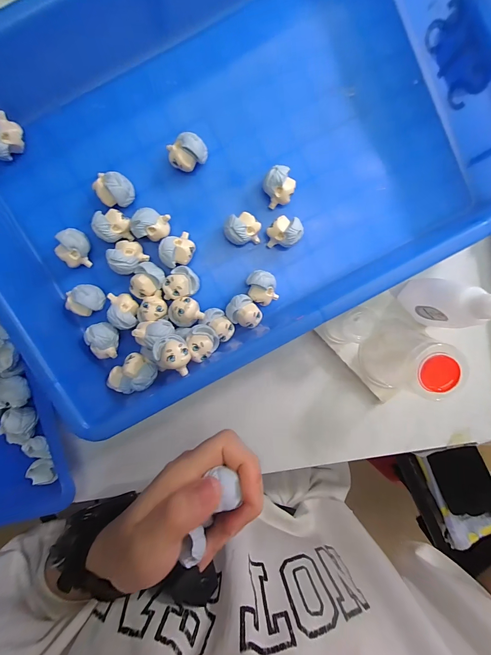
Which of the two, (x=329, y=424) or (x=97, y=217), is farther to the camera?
(x=329, y=424)

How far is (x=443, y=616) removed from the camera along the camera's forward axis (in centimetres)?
27.2

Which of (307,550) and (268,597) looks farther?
(307,550)

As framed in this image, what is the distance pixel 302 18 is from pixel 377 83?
0.073 meters

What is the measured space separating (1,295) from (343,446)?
295 mm

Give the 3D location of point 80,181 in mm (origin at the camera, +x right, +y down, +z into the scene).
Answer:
(-131, -115, 235)

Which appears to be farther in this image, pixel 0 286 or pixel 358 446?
pixel 358 446

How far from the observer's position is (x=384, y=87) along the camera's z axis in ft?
0.776

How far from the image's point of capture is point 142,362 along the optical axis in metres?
0.223

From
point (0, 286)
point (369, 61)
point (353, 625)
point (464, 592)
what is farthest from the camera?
point (464, 592)

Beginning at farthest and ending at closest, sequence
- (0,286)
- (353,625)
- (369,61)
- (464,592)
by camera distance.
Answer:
(464,592)
(369,61)
(353,625)
(0,286)

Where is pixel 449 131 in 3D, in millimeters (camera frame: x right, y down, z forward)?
(165, -158, 240)

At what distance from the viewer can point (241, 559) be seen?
0.228 meters

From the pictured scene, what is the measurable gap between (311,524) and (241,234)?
0.321m

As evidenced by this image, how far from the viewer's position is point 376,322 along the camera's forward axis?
252 mm

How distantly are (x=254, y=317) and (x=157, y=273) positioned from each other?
0.082m

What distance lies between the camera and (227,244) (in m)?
0.245

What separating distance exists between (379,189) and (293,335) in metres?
0.146

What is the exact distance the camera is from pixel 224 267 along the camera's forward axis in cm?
24.7

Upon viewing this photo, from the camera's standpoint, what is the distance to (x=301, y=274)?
25.0 centimetres

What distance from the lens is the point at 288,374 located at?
0.882 ft

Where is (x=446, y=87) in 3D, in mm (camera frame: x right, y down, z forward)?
(154, -183, 227)
